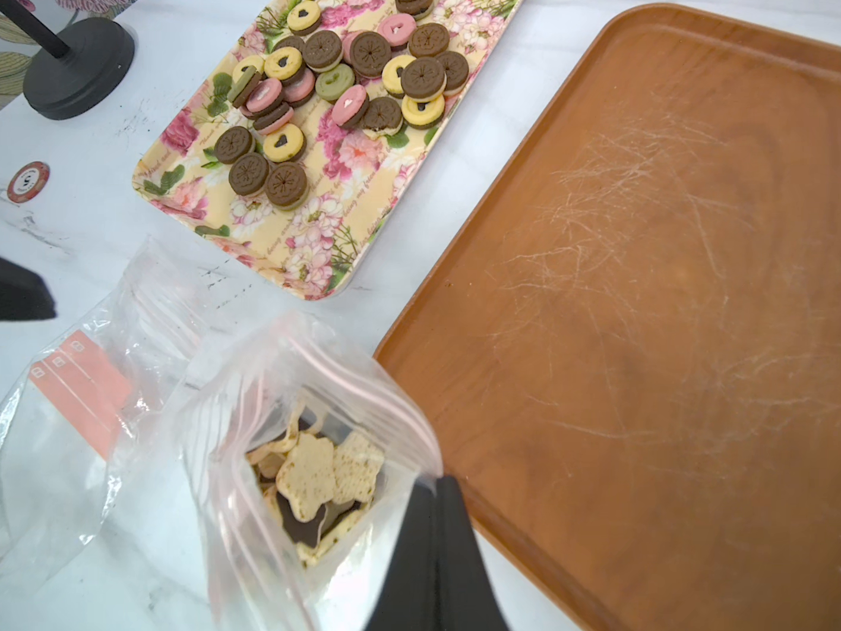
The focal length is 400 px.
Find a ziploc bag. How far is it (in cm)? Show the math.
Pixel: (106, 376)
Endpoints: (24, 373), (134, 449)
Span in pixels = sqrt((134 - 24)^2 + (449 - 373)^2) = 134 px
Physical span ≈ 8.6 cm
Depth = focal length * physical span / span in pixels = 400 * 8.6 / 134 = 25.7 cm
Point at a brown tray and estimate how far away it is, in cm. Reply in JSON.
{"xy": [692, 344], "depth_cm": 19.5}
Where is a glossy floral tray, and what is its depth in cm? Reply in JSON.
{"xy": [303, 247], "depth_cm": 26.7}
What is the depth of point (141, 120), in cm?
35.6
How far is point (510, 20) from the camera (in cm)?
28.5
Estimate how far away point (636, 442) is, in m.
0.186
